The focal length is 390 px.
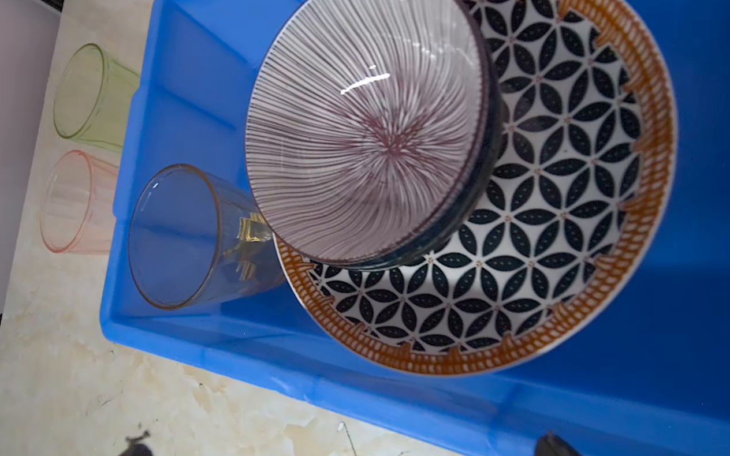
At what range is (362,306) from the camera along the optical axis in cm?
22.4

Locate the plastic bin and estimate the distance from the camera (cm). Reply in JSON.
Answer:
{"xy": [345, 388], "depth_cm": 16.2}

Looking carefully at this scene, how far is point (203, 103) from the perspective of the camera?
1.020 feet

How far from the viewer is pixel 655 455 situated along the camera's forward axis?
0.429 ft

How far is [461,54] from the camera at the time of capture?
0.498ft

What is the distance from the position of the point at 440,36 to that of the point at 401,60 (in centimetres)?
2.9

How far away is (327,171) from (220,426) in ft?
0.771

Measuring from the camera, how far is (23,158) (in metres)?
0.597

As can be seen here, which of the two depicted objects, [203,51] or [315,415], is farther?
[203,51]

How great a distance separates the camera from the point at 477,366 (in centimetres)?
17.3

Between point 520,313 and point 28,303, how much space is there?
24.41 inches

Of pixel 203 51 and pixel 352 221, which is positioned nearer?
pixel 352 221

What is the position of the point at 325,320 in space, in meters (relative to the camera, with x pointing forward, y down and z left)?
(0.214, 0.048, 0.023)

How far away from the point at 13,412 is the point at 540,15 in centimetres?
69.0

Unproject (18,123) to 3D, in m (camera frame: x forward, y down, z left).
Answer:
(0.592, -0.156, 0.555)

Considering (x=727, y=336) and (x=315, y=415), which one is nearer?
(x=727, y=336)

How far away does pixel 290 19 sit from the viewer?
0.574 ft

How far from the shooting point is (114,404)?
0.381 metres

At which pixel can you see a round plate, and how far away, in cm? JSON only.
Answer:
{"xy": [554, 244], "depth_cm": 19.0}
